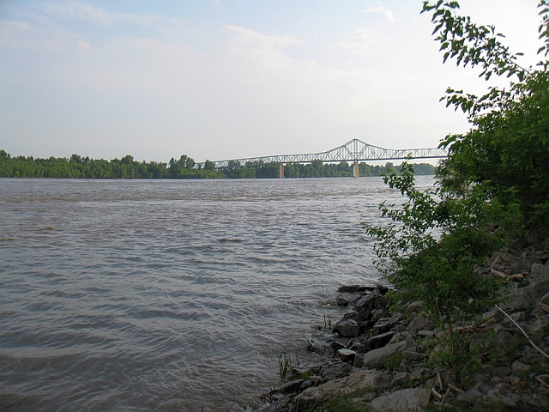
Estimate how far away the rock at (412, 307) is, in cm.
617.2
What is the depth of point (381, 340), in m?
5.355
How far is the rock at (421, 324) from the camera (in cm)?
525.4
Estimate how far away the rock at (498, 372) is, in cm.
343.4
